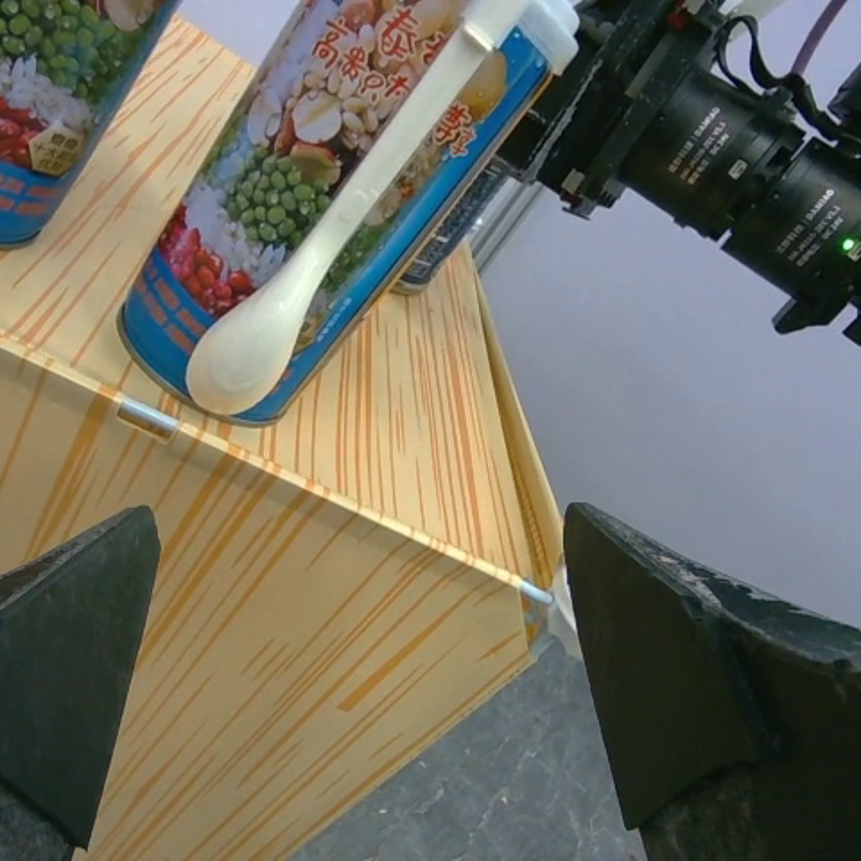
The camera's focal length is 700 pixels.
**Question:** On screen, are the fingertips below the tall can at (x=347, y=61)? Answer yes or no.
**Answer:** yes

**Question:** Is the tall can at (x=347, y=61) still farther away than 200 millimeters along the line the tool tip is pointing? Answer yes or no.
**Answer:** no

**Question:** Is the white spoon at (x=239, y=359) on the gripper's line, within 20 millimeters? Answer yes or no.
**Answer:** no

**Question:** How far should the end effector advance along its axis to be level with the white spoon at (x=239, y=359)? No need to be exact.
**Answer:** 6 centimeters

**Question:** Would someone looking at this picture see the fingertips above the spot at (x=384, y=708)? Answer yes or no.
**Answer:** yes

